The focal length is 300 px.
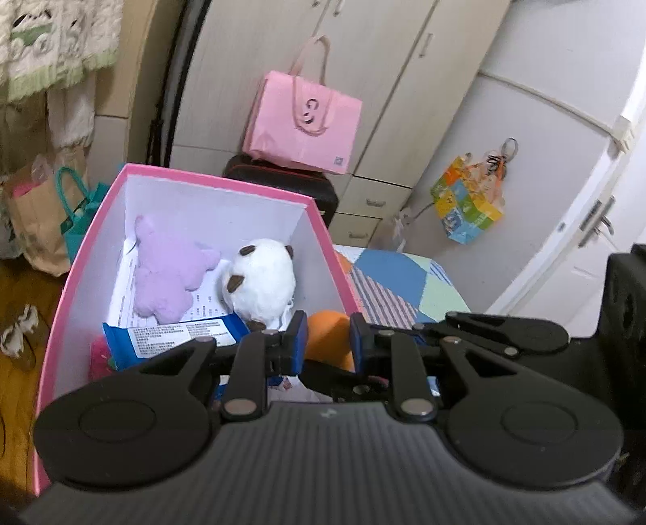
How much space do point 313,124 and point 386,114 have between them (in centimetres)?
35.3

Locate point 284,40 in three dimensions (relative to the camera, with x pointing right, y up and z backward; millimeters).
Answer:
(-129, 633, -745)

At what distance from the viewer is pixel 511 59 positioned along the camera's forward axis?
88.0 cm

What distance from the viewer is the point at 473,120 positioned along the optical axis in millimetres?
1089

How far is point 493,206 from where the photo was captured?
0.91m

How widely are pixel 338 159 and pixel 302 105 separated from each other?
0.686ft

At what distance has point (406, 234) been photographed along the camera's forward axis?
4.635ft

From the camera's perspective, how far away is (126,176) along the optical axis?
9.63 inches

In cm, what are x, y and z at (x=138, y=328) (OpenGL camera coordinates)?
(-14.6, -6.2, -19.5)

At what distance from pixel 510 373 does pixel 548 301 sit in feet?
4.23

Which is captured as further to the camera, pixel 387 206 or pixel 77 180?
pixel 387 206

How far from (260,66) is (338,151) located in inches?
14.69

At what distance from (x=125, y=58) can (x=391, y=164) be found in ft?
3.67

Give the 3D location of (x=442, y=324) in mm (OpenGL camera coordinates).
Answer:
(74, -48, -177)

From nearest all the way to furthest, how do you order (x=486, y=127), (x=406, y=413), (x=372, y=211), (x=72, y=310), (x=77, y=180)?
(x=406, y=413) < (x=72, y=310) < (x=77, y=180) < (x=486, y=127) < (x=372, y=211)

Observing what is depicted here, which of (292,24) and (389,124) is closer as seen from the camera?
(292,24)

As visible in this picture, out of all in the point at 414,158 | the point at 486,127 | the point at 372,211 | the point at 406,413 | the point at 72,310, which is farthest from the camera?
the point at 372,211

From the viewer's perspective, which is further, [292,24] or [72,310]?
[292,24]

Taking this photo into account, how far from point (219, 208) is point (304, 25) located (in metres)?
0.77

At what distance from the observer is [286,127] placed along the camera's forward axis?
832 mm

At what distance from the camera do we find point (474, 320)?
0.17 m

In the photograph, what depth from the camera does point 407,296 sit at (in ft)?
1.49

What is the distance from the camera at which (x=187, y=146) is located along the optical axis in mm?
875
